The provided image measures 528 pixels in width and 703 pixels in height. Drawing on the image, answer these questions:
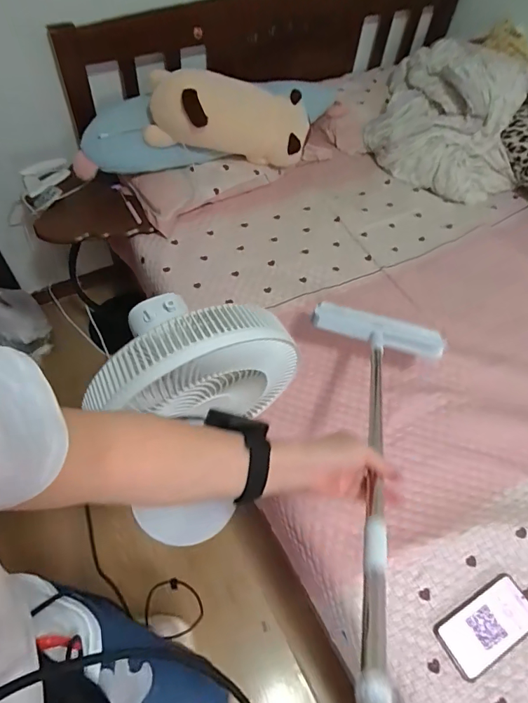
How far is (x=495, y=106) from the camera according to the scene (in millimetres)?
1241

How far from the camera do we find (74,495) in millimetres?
342

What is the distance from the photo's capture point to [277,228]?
1.21 meters

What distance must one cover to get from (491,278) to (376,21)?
3.794 ft

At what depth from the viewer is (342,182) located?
1356 millimetres

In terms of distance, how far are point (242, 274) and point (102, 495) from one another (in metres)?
0.81

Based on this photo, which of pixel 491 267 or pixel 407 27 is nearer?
pixel 491 267

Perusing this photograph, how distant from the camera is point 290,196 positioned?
1.30 m

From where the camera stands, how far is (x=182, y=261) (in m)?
1.11

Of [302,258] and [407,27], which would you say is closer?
[302,258]

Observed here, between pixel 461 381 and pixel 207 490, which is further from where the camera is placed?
pixel 461 381

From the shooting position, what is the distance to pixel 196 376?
57.2 centimetres

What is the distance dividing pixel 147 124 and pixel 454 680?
1.34 m

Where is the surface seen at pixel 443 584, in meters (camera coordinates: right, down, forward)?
(0.298, 0.388, 0.748)

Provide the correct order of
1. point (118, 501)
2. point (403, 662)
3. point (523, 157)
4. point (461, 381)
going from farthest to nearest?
point (523, 157), point (461, 381), point (403, 662), point (118, 501)

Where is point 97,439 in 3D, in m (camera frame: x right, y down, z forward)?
(-0.136, 0.071, 0.347)

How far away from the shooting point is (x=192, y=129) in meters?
1.11

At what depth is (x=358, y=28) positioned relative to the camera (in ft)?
5.10

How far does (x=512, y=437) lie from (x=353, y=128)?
113.1 centimetres

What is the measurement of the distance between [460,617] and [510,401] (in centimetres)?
43.9

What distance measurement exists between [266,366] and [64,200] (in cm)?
92.9

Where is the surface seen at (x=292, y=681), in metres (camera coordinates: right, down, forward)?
(0.074, 0.904, 1.231)

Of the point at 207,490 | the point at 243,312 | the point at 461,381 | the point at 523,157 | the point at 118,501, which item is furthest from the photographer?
the point at 523,157
